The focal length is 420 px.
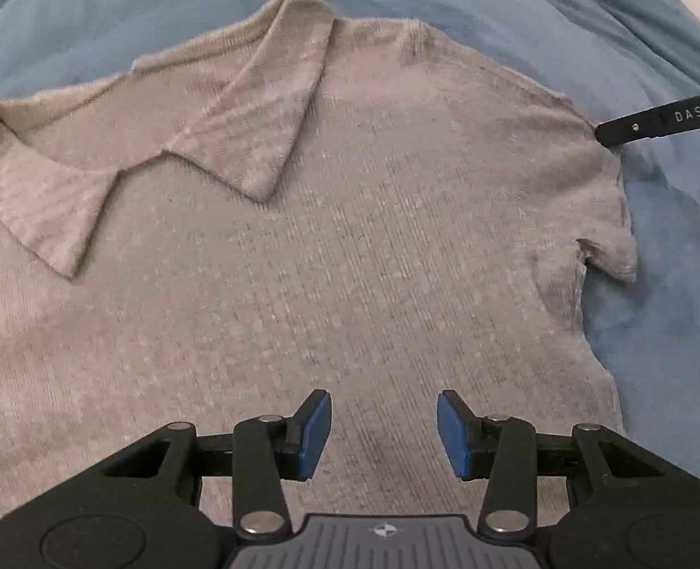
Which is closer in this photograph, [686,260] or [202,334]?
[202,334]

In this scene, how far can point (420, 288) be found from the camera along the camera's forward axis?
0.21m

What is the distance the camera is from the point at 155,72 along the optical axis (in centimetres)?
24.0

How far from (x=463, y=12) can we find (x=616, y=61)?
0.25m

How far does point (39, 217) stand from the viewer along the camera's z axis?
0.605 ft

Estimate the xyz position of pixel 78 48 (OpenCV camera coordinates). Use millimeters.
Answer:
(-228, -195, 248)

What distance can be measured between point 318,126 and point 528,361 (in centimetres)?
17.8

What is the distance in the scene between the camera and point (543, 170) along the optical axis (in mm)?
242

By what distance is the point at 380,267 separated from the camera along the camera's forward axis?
0.21m

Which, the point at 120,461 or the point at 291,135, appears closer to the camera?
the point at 120,461

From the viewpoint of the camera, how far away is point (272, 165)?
0.705 feet

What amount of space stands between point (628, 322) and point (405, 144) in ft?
0.57

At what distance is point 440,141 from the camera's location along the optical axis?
0.793ft

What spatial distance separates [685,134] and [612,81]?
118mm

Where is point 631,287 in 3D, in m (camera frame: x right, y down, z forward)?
(0.173, 0.000, 0.216)

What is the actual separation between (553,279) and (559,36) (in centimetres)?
27.3

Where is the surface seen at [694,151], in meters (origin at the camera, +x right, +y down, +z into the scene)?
(0.377, -0.156, 0.326)

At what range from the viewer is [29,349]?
16.7 centimetres

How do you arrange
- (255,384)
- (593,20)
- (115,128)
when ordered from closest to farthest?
(255,384) → (115,128) → (593,20)

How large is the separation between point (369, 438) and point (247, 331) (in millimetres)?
74

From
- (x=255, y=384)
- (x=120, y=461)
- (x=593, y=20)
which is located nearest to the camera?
(x=120, y=461)

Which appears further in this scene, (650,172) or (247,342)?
(650,172)

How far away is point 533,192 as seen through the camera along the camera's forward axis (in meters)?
0.23
